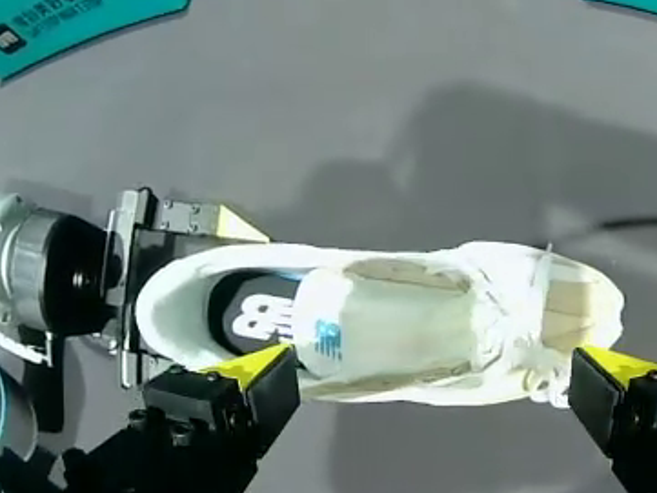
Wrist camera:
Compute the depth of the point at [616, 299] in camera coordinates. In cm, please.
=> 18.7 centimetres.
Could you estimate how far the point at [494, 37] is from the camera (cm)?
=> 26.9 centimetres.
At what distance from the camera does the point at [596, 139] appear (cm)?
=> 24.8 centimetres.
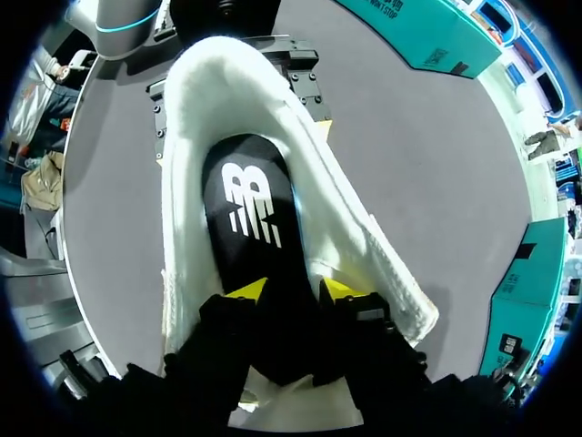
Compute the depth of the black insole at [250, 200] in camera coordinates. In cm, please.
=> 11.7 centimetres.
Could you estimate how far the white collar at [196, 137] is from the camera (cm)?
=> 8.8 centimetres.
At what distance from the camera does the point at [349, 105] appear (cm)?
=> 17.9 centimetres.
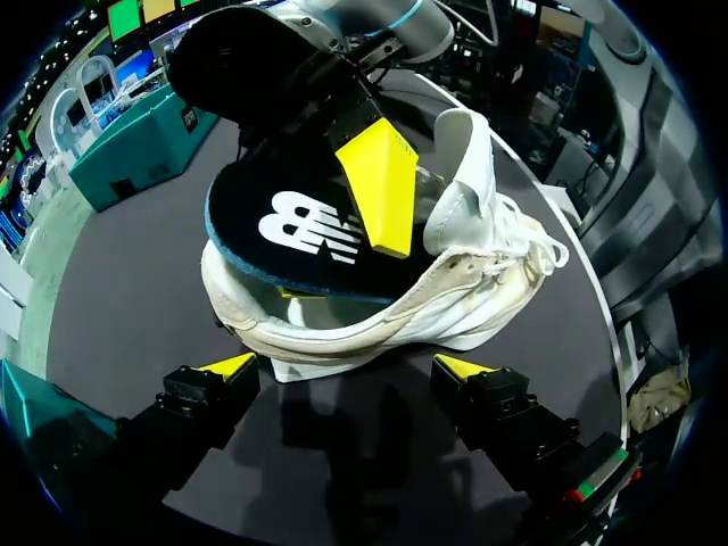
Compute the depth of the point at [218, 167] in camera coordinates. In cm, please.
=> 31.4 centimetres.
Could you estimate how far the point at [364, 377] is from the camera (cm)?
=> 17.6 centimetres.
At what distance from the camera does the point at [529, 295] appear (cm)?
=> 16.2 centimetres.
